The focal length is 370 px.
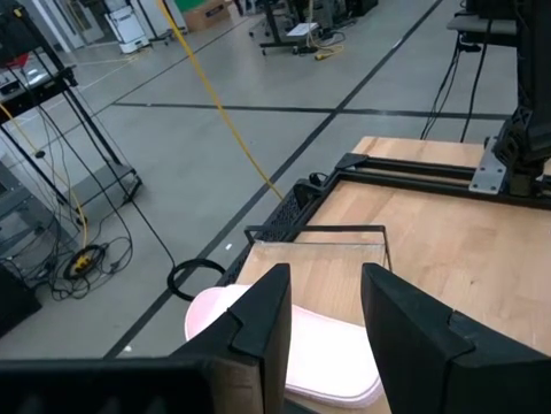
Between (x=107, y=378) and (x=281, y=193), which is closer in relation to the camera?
(x=107, y=378)

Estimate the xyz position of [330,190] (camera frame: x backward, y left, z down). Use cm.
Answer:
(-83.2, -12.3, -3.7)

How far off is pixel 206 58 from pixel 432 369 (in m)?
5.301

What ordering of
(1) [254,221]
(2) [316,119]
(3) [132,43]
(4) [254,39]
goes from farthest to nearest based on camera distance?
(3) [132,43]
(4) [254,39]
(2) [316,119]
(1) [254,221]

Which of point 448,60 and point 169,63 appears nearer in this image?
point 448,60

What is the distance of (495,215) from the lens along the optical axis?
0.655 m

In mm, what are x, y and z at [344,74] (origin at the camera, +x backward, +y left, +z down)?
(-3343, -632, -1201)

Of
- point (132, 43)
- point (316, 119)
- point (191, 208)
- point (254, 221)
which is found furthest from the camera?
point (132, 43)

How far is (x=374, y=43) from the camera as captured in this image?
3710 millimetres

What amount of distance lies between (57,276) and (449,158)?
2465 mm

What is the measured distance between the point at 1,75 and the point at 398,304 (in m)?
2.916

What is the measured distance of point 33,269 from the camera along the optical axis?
7.870 feet

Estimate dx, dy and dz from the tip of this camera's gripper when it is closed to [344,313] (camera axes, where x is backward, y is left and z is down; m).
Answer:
(-0.455, -0.092, 0.143)

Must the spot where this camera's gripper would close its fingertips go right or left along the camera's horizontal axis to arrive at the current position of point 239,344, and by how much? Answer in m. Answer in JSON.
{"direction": "left", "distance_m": 0.020}

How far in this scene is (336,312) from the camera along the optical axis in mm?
569

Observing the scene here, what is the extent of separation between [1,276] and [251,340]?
8.484ft

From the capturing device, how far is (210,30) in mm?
5352

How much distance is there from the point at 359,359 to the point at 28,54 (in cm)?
269.5

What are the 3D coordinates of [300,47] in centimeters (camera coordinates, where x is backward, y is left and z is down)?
(-413.1, -27.9, -177.0)

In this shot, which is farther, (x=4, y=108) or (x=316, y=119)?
(x=316, y=119)

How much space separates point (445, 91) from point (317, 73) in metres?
1.328

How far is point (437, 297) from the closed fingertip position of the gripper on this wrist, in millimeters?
535

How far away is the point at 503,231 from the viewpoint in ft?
2.052

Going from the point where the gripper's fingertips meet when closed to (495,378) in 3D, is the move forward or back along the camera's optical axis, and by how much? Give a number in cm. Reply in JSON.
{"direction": "back", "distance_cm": 6.3}

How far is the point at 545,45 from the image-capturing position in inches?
20.12

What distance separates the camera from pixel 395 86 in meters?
2.893

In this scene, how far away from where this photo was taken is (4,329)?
7.095 ft
